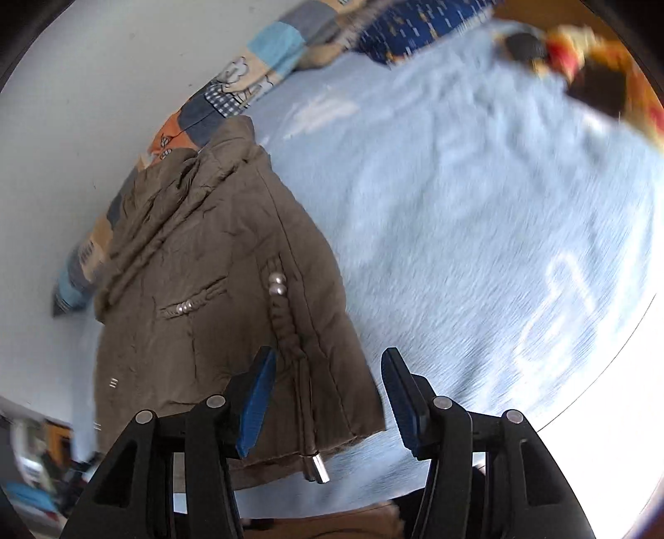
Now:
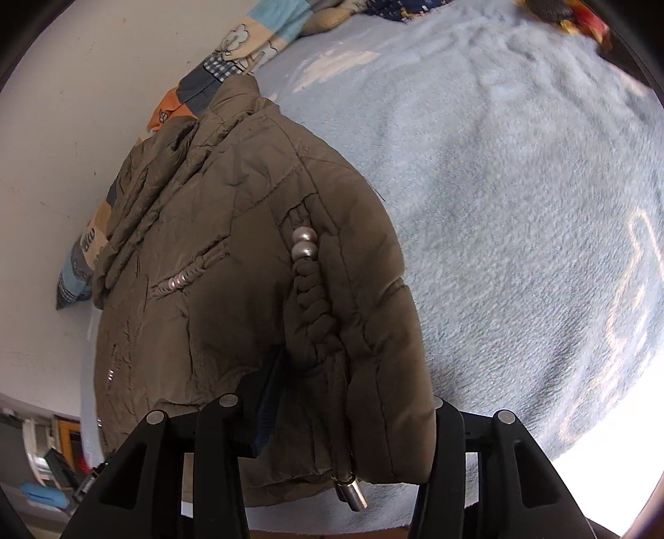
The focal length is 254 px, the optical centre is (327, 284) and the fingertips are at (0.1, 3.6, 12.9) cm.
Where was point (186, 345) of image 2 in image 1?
[192, 357]
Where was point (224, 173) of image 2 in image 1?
[223, 221]
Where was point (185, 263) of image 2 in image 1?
[191, 293]
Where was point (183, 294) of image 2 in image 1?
[188, 318]
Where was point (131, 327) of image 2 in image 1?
[138, 341]
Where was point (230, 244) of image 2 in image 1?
[227, 282]
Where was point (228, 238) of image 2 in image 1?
[226, 278]
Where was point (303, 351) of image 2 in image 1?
[278, 359]
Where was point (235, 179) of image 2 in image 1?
[232, 230]
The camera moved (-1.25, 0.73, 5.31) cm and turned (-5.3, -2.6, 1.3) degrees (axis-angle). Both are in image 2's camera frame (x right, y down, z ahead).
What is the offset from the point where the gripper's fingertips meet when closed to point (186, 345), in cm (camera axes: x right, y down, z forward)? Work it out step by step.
Match in image 1: (192, 357)
Lens distortion: too large to triangulate
Depth by eye ≈ 14.2 cm
Right of the camera ≈ -9.0 cm
Down from the camera ≈ 3.9 cm
Offset = (right, down, depth) − fingertips = (-9.0, 3.9, 14.2) − (0.1, 3.6, 12.9) = (-9.1, 0.3, 1.3) cm
Between the fingers? no
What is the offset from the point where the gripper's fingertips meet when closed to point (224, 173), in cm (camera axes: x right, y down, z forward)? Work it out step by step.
Match in image 1: (223, 221)
Lens distortion: too large to triangulate
Depth by eye ≈ 17.5 cm
Right of the camera ≈ -8.2 cm
Down from the camera ≈ -8.8 cm
Offset = (right, down, depth) − fingertips = (-8.2, -8.8, 17.5) − (0.1, 3.6, 12.9) = (-8.3, -12.4, 4.6) cm
Between the fingers? no
